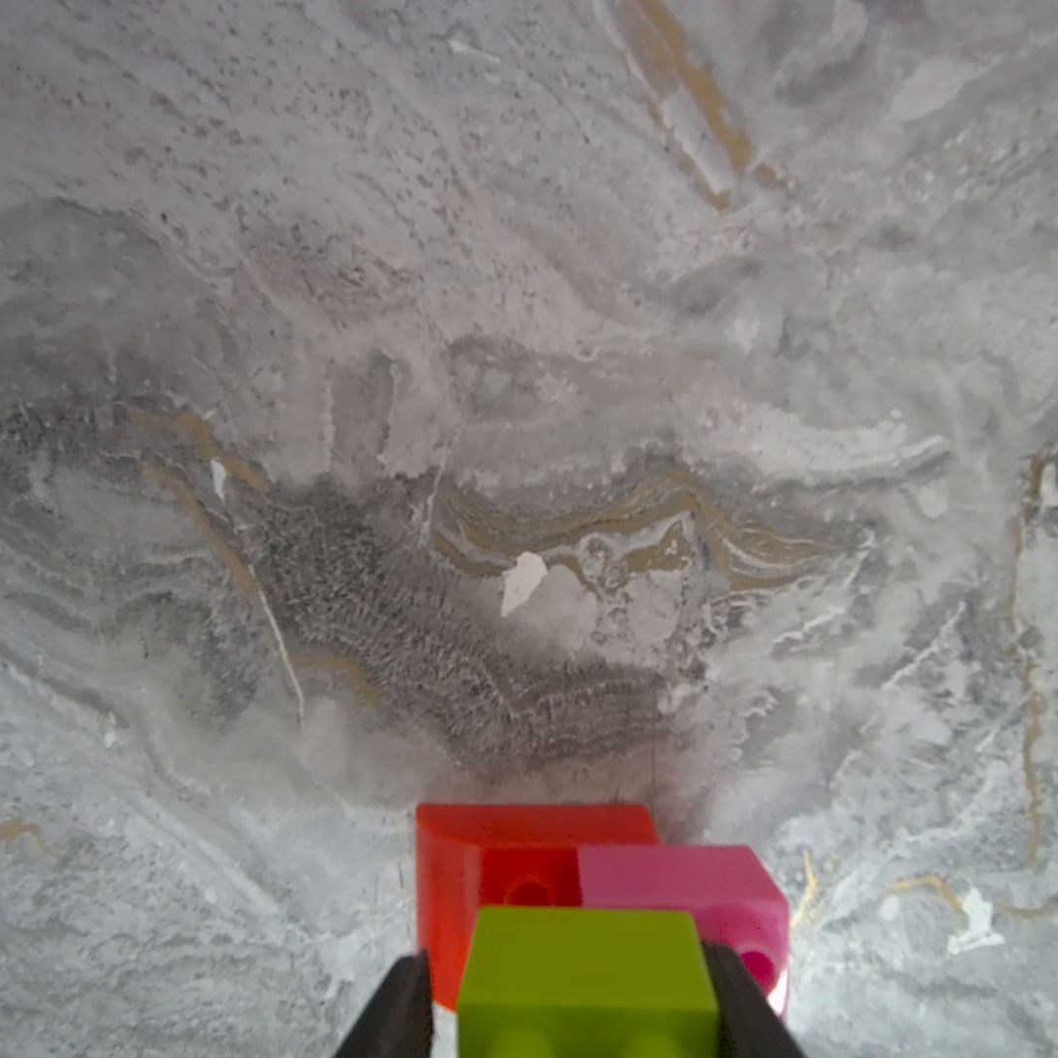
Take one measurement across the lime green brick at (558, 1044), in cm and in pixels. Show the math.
Physical size ≈ 2.8 cm
Edge pixels: (459, 1044), (716, 1044)
Size in the image = 716 - 459 = 257 px
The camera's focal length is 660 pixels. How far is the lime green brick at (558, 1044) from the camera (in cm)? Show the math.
Distance from the camera = focal length * physical size / size in the image = 660 * 2.8 / 257 = 7.2 cm
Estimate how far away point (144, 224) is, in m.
0.123
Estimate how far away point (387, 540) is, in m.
0.129
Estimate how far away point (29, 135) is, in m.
0.121
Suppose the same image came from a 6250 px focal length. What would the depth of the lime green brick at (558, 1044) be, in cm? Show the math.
Distance from the camera = focal length * physical size / size in the image = 6250 * 2.8 / 257 = 68.1 cm
